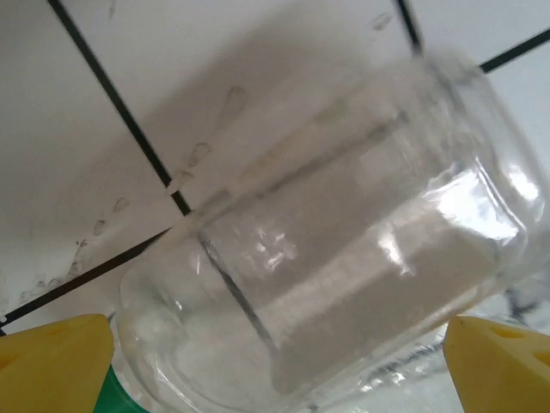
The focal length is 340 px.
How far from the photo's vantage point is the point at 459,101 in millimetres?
120

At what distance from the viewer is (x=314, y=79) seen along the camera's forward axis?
117mm

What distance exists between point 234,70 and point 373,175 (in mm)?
62

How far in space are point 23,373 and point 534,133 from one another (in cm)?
16.6

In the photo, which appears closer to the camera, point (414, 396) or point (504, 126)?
point (504, 126)

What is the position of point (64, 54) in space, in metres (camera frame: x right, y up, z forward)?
(-0.071, 0.052, 0.114)

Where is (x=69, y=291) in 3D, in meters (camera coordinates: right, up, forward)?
(-0.084, -0.034, 0.139)

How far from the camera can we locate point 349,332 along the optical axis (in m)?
0.143

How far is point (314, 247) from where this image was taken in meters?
0.133

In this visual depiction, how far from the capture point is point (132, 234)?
0.435 ft

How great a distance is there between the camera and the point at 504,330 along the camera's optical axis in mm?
80

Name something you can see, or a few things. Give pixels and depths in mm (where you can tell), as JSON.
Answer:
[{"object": "tiles", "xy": [258, 69], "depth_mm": 116}, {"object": "clear bottle", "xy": [344, 258]}]

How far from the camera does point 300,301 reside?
13.8cm

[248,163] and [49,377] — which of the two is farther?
[248,163]

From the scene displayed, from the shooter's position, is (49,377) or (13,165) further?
(13,165)

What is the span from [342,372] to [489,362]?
0.085 m

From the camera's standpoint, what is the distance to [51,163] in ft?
0.408
